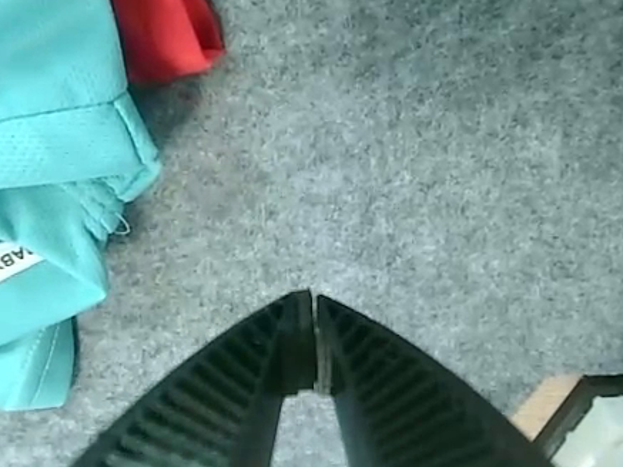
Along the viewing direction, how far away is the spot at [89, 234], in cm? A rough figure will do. Somewhere near 17 cm.
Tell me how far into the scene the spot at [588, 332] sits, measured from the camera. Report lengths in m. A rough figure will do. Looks like 0.20 m.
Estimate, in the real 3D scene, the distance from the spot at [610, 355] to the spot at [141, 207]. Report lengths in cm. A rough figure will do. Approximately 15 cm.
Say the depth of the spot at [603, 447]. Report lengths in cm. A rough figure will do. That's 20 cm.
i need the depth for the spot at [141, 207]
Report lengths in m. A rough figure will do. Roughly 0.20 m.
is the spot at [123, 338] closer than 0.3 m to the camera Yes.
